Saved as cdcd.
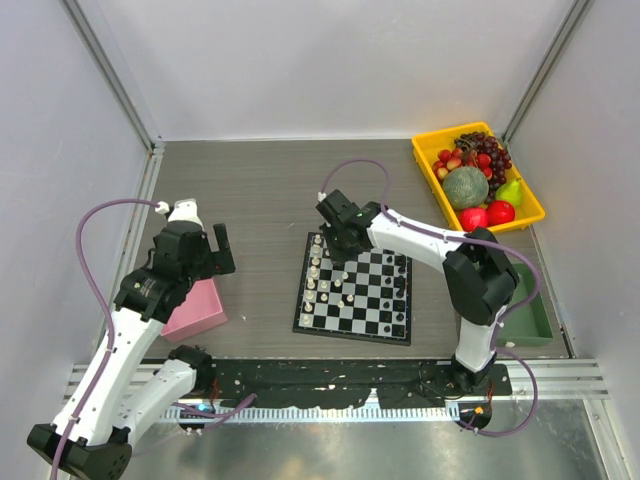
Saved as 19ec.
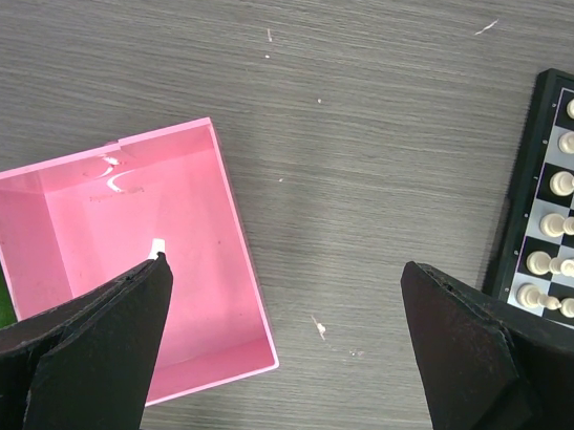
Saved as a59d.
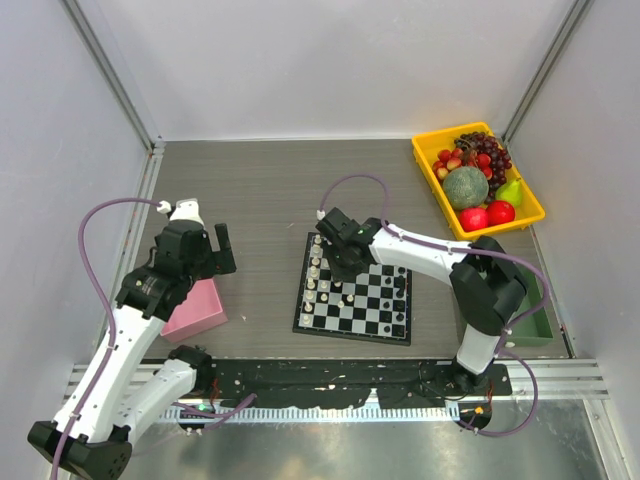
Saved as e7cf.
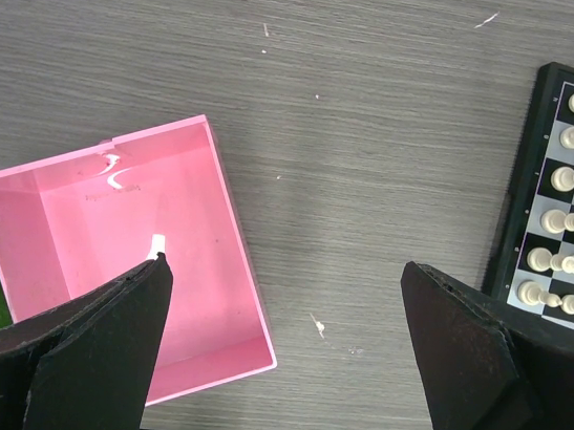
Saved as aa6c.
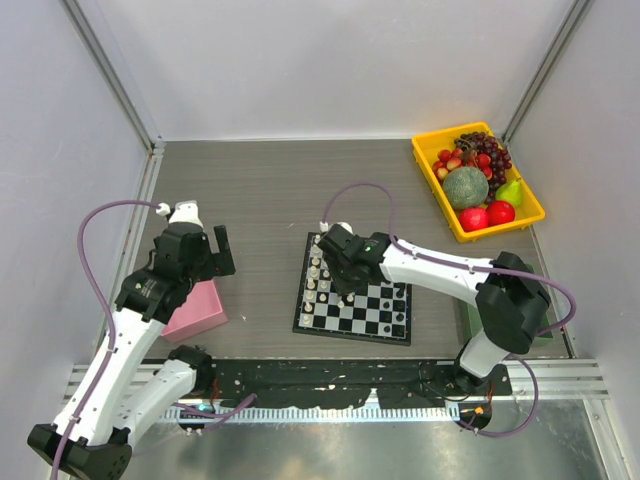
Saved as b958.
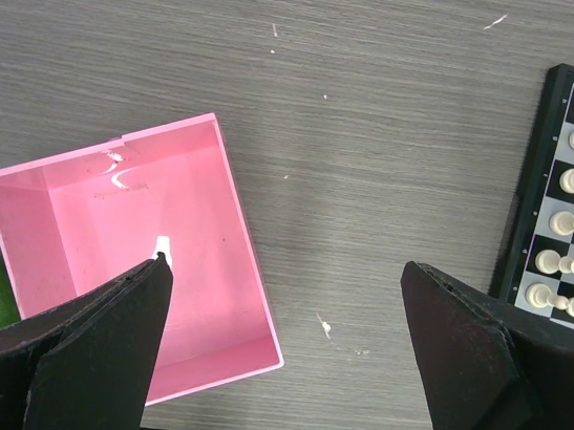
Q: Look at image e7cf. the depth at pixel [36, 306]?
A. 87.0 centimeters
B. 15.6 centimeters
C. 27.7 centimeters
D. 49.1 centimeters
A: C.
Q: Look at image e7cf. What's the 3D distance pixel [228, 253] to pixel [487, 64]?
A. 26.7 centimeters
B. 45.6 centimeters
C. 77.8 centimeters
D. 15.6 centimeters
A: A.
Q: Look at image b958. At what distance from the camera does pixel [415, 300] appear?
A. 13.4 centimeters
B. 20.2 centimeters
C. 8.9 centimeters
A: A.
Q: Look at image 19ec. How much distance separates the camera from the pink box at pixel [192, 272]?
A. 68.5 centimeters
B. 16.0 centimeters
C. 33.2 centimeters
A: C.
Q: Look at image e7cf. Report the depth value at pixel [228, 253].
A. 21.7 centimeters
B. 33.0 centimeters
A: B.
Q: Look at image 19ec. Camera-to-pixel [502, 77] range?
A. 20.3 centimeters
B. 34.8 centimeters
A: B.
